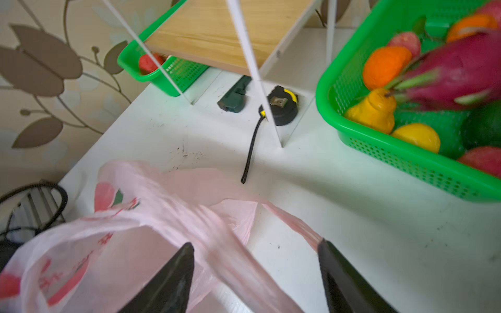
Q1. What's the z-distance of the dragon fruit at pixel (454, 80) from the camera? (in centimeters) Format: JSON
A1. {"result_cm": 21.6}

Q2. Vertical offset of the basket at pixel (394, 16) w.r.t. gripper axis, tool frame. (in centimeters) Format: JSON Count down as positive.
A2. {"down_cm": -14.9}

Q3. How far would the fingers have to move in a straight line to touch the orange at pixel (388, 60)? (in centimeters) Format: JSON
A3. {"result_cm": 31.9}

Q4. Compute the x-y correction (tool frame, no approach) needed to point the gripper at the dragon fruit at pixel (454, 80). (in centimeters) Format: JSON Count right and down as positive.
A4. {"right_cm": 24.7, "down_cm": -6.4}

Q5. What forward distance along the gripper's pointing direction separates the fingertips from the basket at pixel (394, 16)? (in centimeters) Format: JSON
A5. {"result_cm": 31.7}

